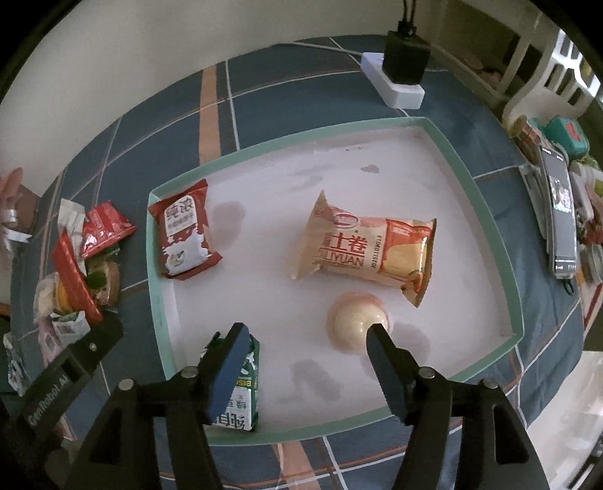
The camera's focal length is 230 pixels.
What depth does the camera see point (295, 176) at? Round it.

8 in

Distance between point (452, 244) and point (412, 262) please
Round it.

3 in

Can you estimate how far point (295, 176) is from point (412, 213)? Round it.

4 in

